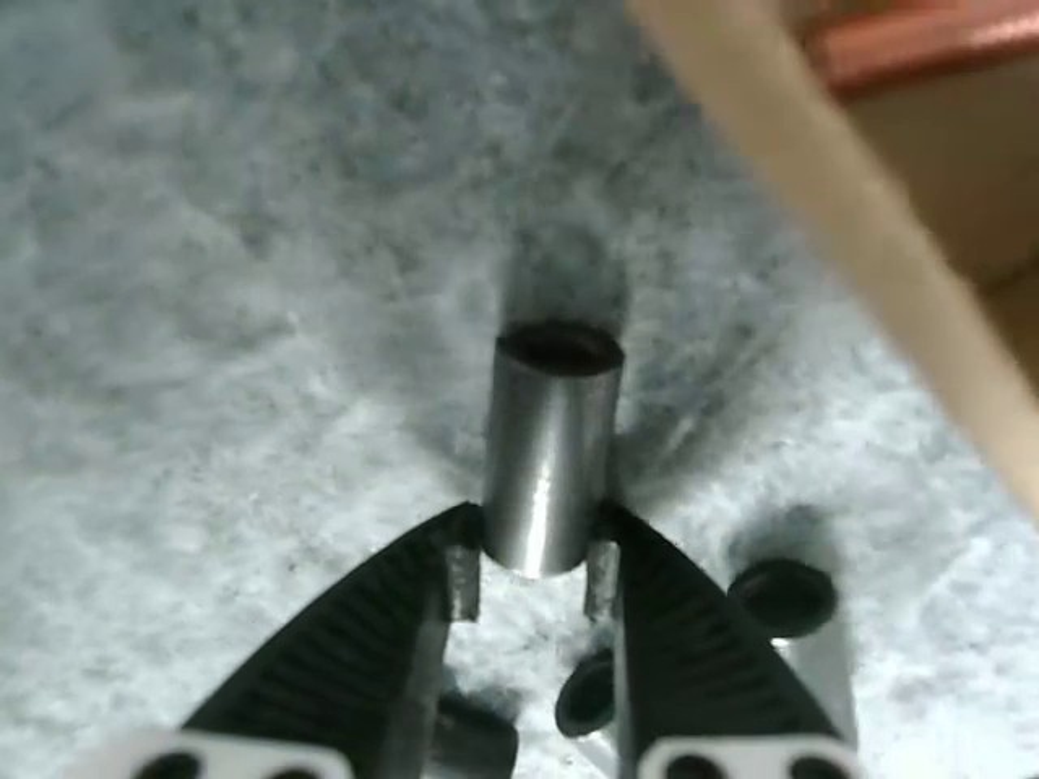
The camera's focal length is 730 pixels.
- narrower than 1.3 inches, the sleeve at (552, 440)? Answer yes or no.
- yes
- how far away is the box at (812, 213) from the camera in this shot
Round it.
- approx. 2 inches
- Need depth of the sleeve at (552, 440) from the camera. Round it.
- approx. 4 inches
